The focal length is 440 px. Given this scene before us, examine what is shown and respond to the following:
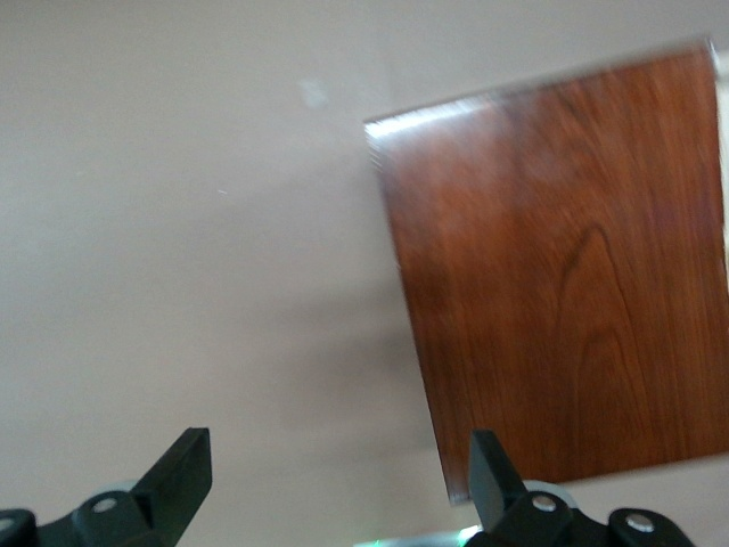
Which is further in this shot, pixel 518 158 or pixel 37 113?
pixel 37 113

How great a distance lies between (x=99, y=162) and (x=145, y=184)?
0.205 feet

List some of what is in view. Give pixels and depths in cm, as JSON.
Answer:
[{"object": "box", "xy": [570, 275], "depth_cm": 35.2}]

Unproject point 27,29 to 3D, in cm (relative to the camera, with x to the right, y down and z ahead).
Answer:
(-40.4, -29.6, 52.3)

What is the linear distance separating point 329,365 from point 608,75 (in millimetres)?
446

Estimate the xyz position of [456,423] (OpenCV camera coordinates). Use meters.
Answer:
(0.076, 0.125, 0.381)

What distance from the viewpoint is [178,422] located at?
0.623m

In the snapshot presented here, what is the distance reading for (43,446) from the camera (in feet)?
2.098

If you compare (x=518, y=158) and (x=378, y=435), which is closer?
(x=518, y=158)

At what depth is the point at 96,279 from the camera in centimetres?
58.5

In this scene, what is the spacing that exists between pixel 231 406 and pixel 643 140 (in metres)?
0.564

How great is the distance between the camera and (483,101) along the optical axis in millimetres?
327

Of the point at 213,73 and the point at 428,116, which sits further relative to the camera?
the point at 213,73

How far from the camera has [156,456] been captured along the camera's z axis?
2.081ft

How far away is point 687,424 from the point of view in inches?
14.81

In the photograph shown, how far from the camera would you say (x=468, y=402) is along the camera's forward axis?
0.377 meters

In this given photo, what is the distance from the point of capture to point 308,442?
2.039 ft

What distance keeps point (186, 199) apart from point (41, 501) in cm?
51.6
